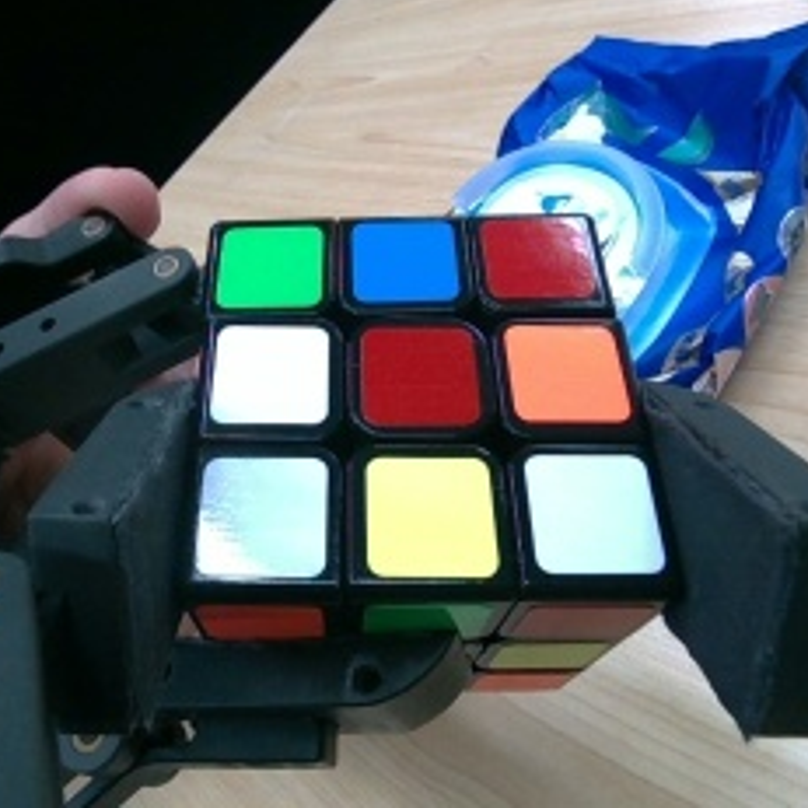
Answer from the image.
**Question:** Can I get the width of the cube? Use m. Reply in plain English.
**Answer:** The estimated width of the cube is 0.052 m.

